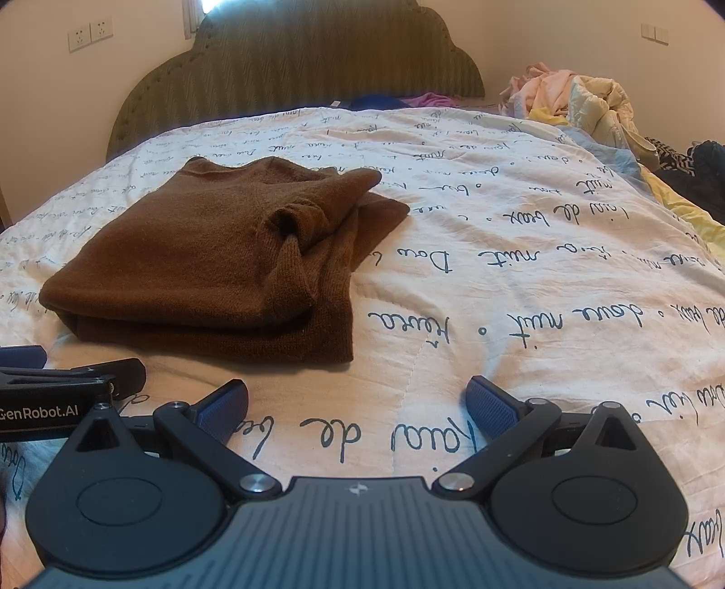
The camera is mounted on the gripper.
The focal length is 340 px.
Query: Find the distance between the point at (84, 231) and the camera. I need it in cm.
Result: 29.7
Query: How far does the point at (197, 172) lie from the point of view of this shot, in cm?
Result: 32.5
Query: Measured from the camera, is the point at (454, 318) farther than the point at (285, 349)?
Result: Yep
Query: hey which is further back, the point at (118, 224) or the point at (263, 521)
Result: point at (118, 224)
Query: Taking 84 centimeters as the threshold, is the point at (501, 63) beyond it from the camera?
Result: Yep
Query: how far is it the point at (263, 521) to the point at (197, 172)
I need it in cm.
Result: 37.1
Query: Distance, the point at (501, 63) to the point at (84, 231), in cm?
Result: 235.2
